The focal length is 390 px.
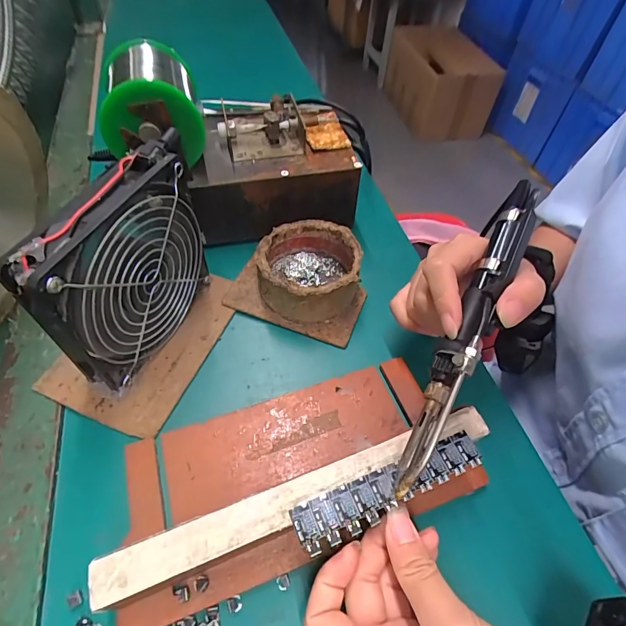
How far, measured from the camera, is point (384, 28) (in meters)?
2.286

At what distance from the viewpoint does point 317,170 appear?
327mm

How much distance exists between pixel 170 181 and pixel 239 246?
13.1 centimetres

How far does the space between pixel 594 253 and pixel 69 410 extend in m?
0.368

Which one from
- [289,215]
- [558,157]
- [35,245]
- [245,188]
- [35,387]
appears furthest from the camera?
[558,157]

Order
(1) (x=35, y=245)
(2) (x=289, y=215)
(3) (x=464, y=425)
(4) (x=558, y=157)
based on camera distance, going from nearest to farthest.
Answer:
(1) (x=35, y=245), (3) (x=464, y=425), (2) (x=289, y=215), (4) (x=558, y=157)

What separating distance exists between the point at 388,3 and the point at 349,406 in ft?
9.085

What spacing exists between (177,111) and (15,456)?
0.250 metres

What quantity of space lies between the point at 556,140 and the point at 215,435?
6.617 ft

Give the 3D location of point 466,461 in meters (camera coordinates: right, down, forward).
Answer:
(0.086, 0.083, 0.215)

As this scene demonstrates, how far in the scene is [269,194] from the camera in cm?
33.1

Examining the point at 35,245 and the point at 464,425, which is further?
the point at 464,425

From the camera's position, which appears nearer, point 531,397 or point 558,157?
point 531,397

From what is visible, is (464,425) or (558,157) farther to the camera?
(558,157)

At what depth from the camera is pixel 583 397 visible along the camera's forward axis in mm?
248

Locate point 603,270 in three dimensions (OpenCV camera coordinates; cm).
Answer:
(18.5, -2.7, 24.5)

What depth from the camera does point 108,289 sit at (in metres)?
0.216

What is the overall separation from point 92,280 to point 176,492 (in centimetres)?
13.4

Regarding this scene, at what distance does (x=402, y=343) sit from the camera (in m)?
0.302

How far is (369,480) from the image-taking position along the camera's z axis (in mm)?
207

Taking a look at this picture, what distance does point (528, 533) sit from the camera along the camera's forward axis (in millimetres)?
232

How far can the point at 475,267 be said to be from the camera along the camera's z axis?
0.796 ft

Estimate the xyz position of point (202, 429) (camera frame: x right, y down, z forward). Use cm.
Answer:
(-7.3, 7.7, 25.5)
